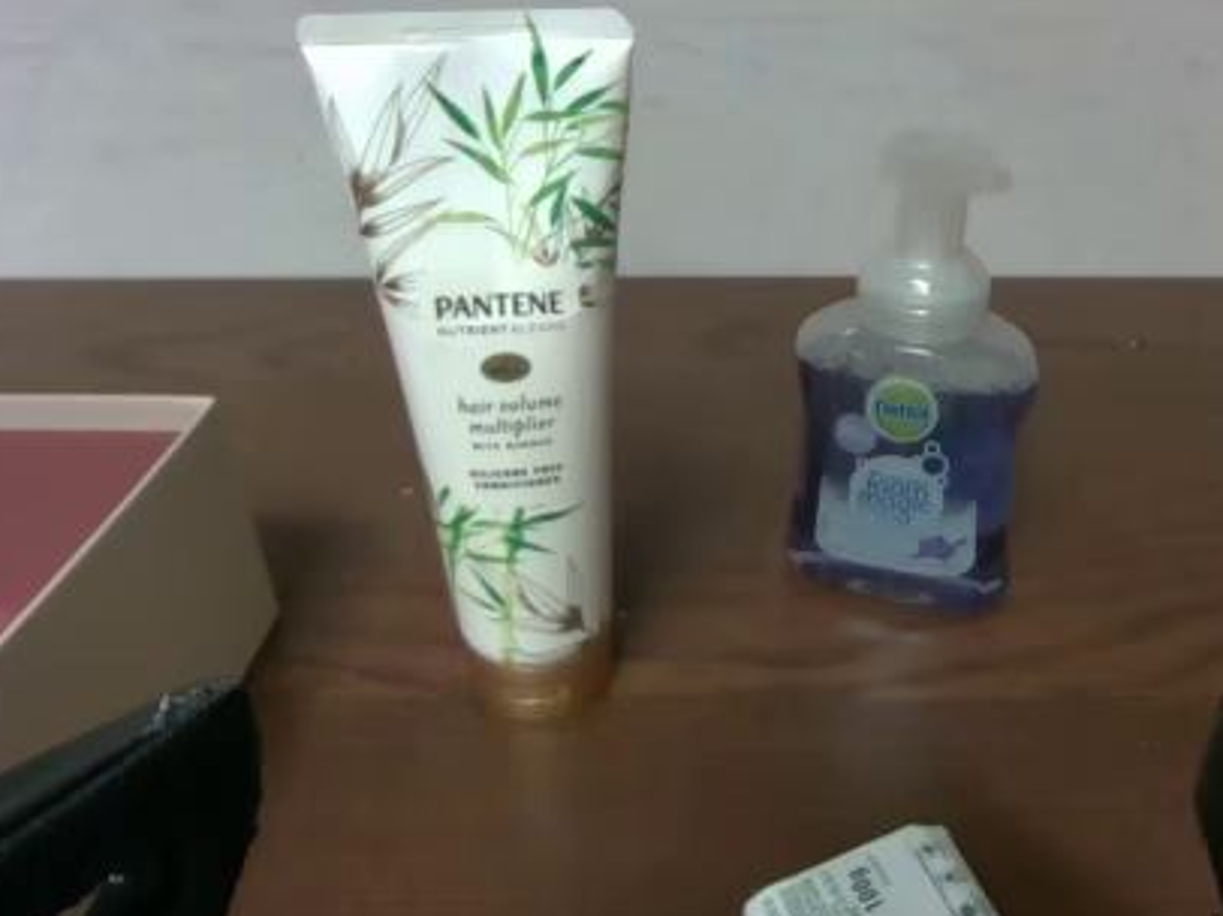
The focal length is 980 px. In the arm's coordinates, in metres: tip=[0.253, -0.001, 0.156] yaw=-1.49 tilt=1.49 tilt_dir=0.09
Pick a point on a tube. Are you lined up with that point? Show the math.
Tube: pixel (468, 97)
Going straight down, the gripper lands: below the picture
Error right in the picture ≈ -0.059 m
Error up in the picture ≈ 0.168 m
Picture right, in the arm's axes = (cos(yaw), sin(yaw)) = (cos(-1.49), sin(-1.49)) = (0.081, -0.997)
Picture up, in the arm's axes = (-sin(yaw), cos(yaw)) = (0.997, 0.081)
Move = error right · picture right + error up · picture up = -0.059 · (0.081, -0.997) + 0.168 · (0.997, 0.081) = (0.163, 0.072) m
Target = tip + move = (0.253, -0.001) + (0.163, 0.072) = (0.416, 0.071) m
Length of the move = √(0.163² + 0.072²) = 0.178 m
Lined up (within 0.02 m)? 0.178 ≥ 0.02, so no
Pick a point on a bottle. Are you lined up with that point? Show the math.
Bottle: pixel (917, 366)
Going straight down, the gripper lands: below the picture
Error right in the picture ≈ 0.058 m
Error up in the picture ≈ 0.214 m
Picture right, in the arm's axes = (cos(yaw), sin(yaw)) = (cos(-1.49), sin(-1.49)) = (0.081, -0.997)
Picture up, in the arm's axes = (-sin(yaw), cos(yaw)) = (0.997, 0.081)
Move = error right · picture right + error up · picture up = 0.058 · (0.081, -0.997) + 0.214 · (0.997, 0.081) = (0.218, -0.040) m
Target = tip + move = (0.253, -0.001) + (0.218, -0.040) = (0.471, -0.041) m
Length of the move = √(0.218² + (-0.040)²) = 0.222 m
Lined up (within 0.02 m)? 0.222 ≥ 0.02, so no
